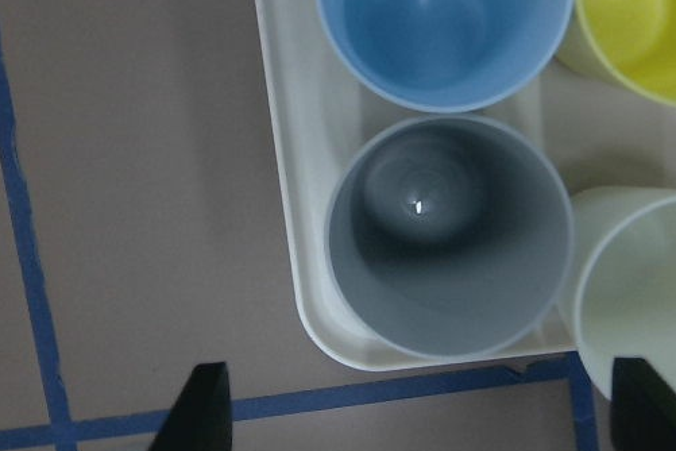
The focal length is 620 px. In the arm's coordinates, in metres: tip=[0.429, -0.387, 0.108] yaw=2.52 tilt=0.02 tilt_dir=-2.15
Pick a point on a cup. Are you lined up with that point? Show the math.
Cup: at (451, 236)
Where the gripper would land: (405, 310)
Gap right in the picture ≈ 0.021 m
Gap up in the picture ≈ 0.013 m
Picture right, in the arm's axes = (cos(yaw), sin(yaw)) = (cos(2.52), sin(2.52)) = (-0.813, 0.582)
Picture up, in the arm's axes = (-sin(yaw), cos(yaw)) = (-0.582, -0.813)
Move = gap right · picture right + gap up · picture up = 0.021 · (-0.813, 0.582) + 0.013 · (-0.582, -0.813) = (-0.025, 0.002) m
Goal = tip + move = (0.429, -0.387) + (-0.025, 0.002) = (0.404, -0.385) m
Distance to move = √((-0.025)² + 0.002²) = 0.025 m
Lined up (within 0.02 m)? 0.025 ≥ 0.02, so no
